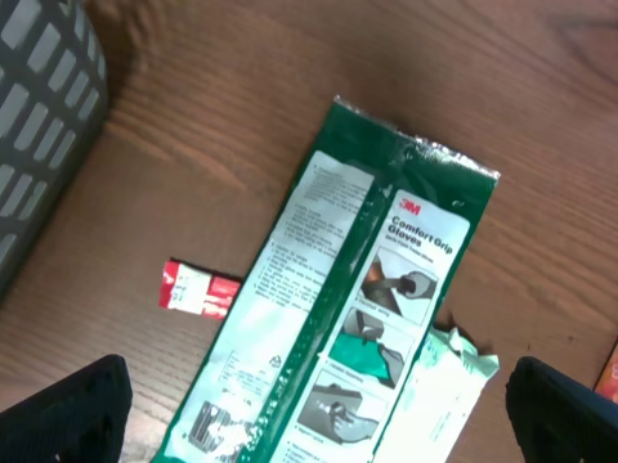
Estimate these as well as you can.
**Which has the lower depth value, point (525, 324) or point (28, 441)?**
From the camera's viewpoint, the closer of point (525, 324) and point (28, 441) is point (28, 441).

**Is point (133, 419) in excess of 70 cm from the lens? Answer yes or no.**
No

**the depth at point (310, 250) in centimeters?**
The distance between the lens and point (310, 250) is 30.1 cm.

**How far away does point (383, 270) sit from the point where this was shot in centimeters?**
From where the picture was taken, point (383, 270) is about 29.7 cm away.

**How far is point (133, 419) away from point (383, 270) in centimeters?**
A straight line from point (133, 419) to point (383, 270) would be 20.6 cm long.

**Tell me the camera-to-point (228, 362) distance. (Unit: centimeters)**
From the lens, point (228, 362) is about 28.8 cm away.

